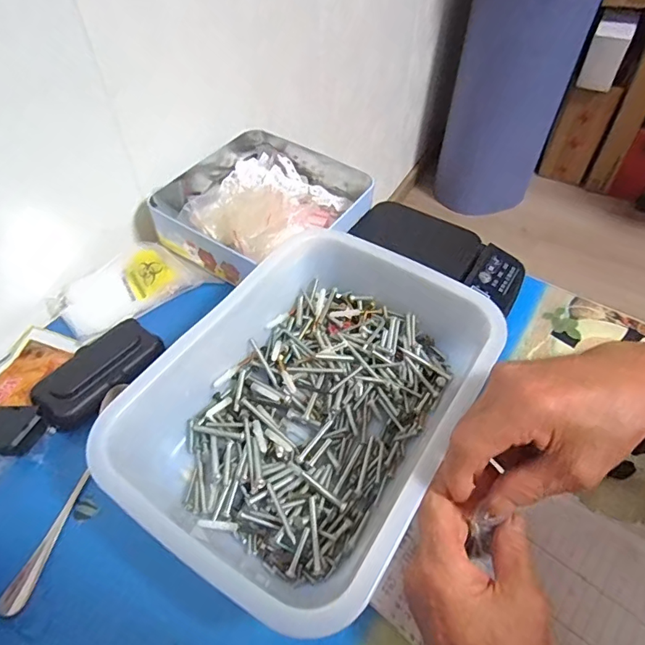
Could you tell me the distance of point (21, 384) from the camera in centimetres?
39.9

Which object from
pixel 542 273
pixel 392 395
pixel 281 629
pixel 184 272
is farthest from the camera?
pixel 542 273

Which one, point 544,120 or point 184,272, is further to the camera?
point 544,120

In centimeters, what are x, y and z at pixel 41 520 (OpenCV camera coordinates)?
(-20.6, 14.5, 34.5)

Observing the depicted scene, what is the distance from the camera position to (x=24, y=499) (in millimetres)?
352

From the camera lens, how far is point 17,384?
40.0 cm

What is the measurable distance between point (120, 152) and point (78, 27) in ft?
0.356

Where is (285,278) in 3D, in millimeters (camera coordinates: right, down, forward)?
(-36, -43, 457)

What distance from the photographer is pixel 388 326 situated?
444 millimetres

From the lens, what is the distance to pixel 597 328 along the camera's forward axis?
1.527ft

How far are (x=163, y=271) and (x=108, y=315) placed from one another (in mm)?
66

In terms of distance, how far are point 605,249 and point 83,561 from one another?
1.382m

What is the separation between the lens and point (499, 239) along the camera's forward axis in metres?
1.328

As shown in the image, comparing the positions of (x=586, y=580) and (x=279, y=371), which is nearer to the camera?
(x=586, y=580)

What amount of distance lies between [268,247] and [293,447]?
0.199 meters

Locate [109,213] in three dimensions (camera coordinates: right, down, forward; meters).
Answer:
(-0.221, -0.113, 0.489)

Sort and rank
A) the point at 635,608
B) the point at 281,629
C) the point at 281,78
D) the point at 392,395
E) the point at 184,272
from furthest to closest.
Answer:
the point at 281,78, the point at 184,272, the point at 392,395, the point at 635,608, the point at 281,629

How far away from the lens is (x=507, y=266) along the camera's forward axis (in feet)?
1.620

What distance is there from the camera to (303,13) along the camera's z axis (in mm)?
646

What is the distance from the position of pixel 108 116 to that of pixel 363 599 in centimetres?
45.5

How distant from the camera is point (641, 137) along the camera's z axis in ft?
4.171

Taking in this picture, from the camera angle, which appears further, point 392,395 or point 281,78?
point 281,78

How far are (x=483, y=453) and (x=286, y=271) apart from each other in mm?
259
